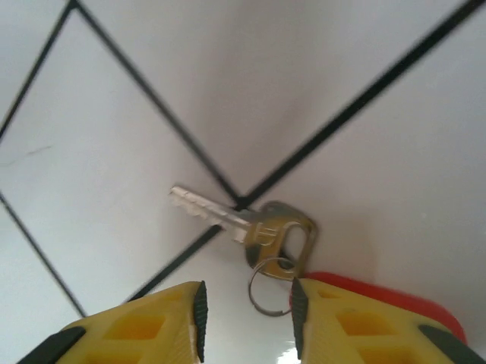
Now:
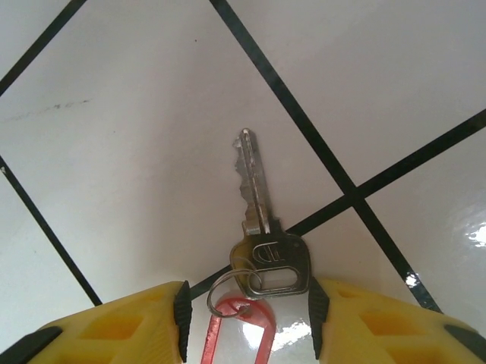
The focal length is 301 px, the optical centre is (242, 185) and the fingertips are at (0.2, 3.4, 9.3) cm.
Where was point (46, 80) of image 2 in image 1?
[21, 134]
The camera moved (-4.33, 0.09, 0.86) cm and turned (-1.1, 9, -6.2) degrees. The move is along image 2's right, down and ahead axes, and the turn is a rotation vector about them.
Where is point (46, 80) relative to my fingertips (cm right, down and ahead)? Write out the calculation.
Same point in image 1: (21, 134)
Lens distortion: small
Corrected for the turn = (21, 134) rotated by (1.1, -9, 6.2) degrees = (-55, 90)
Parallax in x = -55 - 46 = -101 px
Pixels from centre = -55 - 242 = -297 px
Depth = (focal length × move right - pixels from centre × move ahead) / parallax = (301 × (-4.33) - (-297) × 0.86) / (-101) = (-1303.33 - (-255.42)) / (-101) = -1047.91 / (-101) = 10.4 cm
Right of the camera = (x - centre x) × depth / focal length = (46 - 242) × 10.4 / 301 = -6.8 cm
Down from the camera = (y - centre y) × depth / focal length = (80 - 185) × 10.4 / 301 = -3.6 cm
Offset = (right, down, depth) - fingertips = (-6.8, -3.6, 10.4) - (0.2, 3.4, 9.3) = (-7.0, -7.0, 1.1) cm
Between the fingers? no
